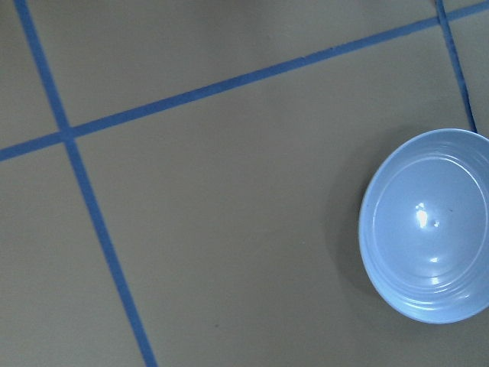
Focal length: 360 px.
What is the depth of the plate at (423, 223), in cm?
36.8
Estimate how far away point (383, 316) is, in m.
0.383
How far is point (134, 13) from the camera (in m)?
0.326
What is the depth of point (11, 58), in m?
0.307
